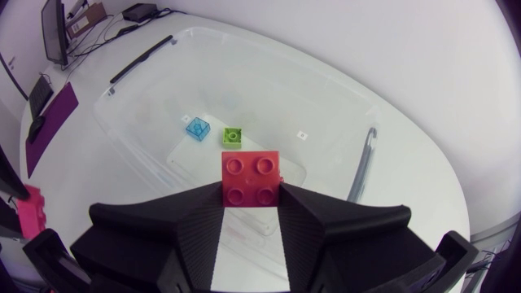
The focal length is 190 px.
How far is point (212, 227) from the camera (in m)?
0.074
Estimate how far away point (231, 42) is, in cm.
21.6
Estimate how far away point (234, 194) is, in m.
0.096
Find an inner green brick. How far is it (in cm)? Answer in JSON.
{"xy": [234, 136], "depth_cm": 32.4}
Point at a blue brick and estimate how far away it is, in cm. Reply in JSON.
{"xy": [197, 129], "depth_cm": 32.7}
